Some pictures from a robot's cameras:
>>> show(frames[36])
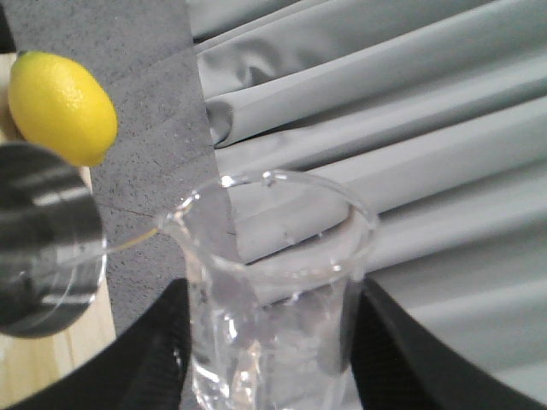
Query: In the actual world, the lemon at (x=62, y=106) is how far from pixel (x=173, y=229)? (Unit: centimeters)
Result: ~24.0 cm
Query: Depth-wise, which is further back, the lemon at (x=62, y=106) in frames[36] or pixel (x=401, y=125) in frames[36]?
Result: pixel (x=401, y=125) in frames[36]
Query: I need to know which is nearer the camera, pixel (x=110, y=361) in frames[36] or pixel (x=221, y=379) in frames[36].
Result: pixel (x=110, y=361) in frames[36]
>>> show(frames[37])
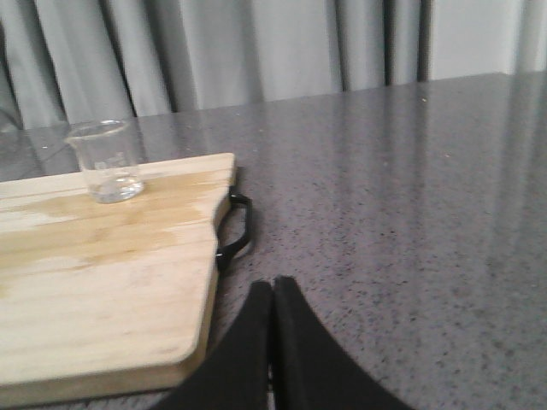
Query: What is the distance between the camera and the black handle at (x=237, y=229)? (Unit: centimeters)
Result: ~31.8 cm
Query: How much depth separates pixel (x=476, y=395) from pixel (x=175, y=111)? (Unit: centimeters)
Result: ~57.9 cm
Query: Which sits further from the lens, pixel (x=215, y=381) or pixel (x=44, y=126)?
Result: pixel (x=44, y=126)
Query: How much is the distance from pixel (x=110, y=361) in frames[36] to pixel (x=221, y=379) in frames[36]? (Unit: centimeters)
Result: ~3.7 cm
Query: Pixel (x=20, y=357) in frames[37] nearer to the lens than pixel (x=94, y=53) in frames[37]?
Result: yes
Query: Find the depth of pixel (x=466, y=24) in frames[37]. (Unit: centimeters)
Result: ~66.2 cm
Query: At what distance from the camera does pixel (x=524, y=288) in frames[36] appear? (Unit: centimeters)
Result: ~51.2 cm
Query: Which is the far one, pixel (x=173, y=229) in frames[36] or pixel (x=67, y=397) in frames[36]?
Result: pixel (x=173, y=229) in frames[36]
